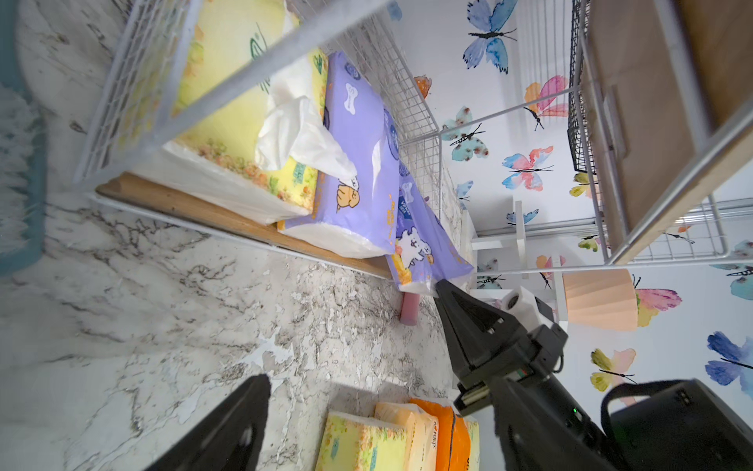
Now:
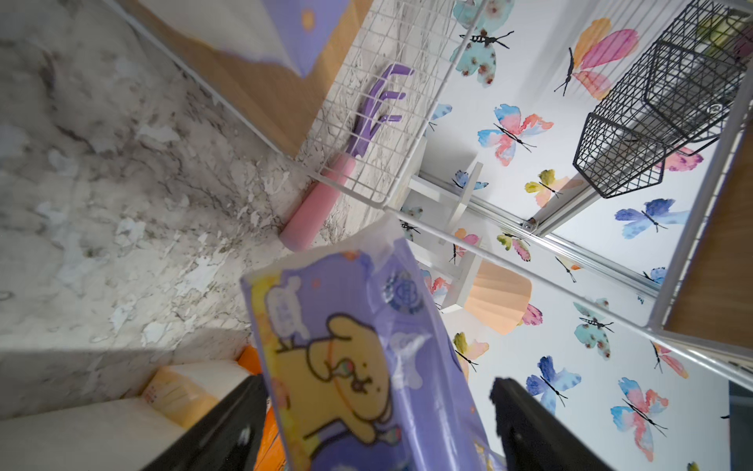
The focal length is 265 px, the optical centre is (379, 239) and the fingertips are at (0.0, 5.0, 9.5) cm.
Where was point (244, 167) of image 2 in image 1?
[375, 292]
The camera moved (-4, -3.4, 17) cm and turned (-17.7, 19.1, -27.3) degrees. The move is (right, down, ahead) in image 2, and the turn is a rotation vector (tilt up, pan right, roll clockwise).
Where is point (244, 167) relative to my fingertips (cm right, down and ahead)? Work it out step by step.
Match in image 1: (375, 292)
Lens distortion: small, but non-square pixels can throw off triangulation
Estimated depth ≈ 15.5 cm
Right of the camera ≈ -8.0 cm
Down from the camera ≈ -4.0 cm
Offset = (right, down, depth) − fingertips = (-8.0, -4.0, 15.5) − (0.0, 5.0, 9.5) = (-8.0, -9.0, 6.0) cm
Would the fingertips close on that exact spot? no
